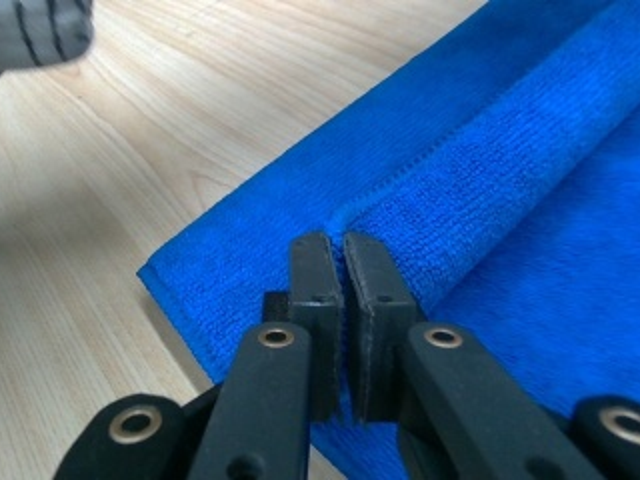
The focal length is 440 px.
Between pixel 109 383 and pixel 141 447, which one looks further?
pixel 109 383

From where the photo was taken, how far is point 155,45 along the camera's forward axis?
0.28m

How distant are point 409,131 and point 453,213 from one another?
0.289 feet

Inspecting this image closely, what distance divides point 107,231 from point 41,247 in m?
0.03

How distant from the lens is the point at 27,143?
234 millimetres

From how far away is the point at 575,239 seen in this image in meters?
0.15

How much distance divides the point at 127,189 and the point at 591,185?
19.5cm

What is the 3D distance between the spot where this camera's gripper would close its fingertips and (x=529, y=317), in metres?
0.06

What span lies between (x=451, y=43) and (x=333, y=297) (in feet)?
0.65

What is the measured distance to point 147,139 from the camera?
22.1cm

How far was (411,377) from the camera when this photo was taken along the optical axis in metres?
0.07

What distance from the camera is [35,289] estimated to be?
0.17m

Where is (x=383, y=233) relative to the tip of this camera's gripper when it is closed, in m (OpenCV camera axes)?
(0.014, -0.010, 0.001)

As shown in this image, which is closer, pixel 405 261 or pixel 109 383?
pixel 405 261

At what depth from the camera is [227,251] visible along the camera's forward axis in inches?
6.04

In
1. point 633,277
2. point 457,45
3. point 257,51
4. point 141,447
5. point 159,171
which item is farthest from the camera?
point 257,51

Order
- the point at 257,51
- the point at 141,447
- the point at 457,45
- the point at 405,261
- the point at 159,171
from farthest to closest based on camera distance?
the point at 257,51
the point at 457,45
the point at 159,171
the point at 405,261
the point at 141,447

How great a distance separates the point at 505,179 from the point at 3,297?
195 mm

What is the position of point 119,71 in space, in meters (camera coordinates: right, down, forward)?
(-0.127, -0.107, 0.265)

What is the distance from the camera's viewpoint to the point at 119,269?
17.3 centimetres

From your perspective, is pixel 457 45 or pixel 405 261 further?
pixel 457 45

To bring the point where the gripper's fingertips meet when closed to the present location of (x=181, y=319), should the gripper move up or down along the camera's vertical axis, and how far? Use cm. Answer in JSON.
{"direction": "down", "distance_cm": 1.8}

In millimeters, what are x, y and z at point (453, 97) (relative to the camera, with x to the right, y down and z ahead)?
(61, -66, 204)

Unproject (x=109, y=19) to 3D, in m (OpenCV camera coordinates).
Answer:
(-0.156, -0.164, 0.311)

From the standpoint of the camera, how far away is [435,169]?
0.414 feet

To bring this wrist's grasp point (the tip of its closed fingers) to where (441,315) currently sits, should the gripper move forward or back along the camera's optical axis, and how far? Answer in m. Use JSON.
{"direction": "forward", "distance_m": 0.020}

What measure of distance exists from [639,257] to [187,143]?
0.19m
